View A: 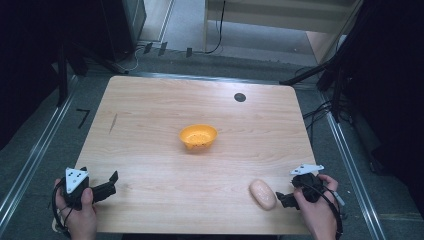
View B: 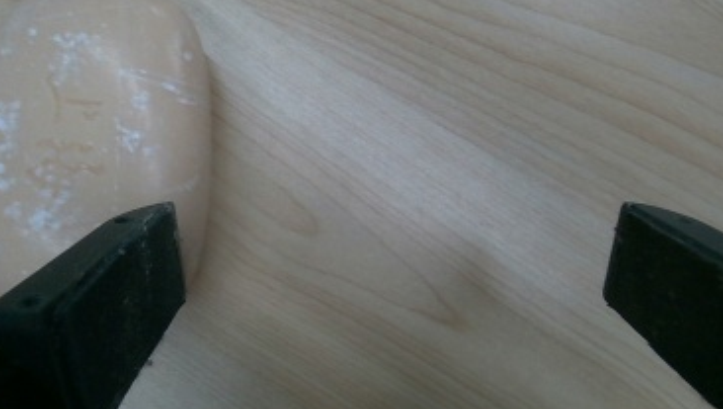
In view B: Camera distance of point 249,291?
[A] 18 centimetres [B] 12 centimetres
B
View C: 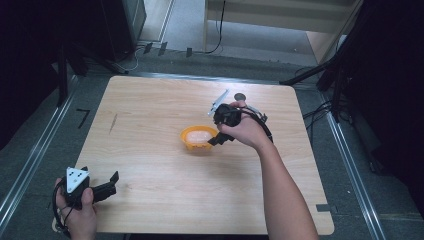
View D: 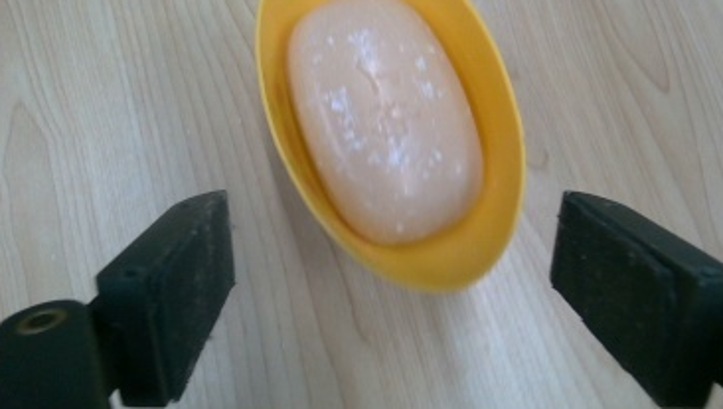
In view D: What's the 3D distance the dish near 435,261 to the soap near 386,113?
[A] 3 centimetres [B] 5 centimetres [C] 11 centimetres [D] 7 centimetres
B
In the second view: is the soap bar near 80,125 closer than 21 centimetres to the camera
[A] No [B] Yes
B
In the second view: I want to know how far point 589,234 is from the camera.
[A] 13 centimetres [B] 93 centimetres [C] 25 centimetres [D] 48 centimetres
A
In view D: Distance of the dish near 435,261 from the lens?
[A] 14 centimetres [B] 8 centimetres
A
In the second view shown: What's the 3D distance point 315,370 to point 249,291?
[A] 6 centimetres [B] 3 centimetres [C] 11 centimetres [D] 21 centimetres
B
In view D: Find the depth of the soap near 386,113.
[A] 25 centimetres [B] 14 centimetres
B
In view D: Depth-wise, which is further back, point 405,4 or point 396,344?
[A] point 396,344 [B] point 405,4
A
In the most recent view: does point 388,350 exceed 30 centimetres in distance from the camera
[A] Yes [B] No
B
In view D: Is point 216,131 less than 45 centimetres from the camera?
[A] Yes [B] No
A
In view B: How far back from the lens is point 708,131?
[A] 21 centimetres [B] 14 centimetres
B
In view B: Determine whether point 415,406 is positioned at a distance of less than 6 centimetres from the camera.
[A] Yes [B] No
B
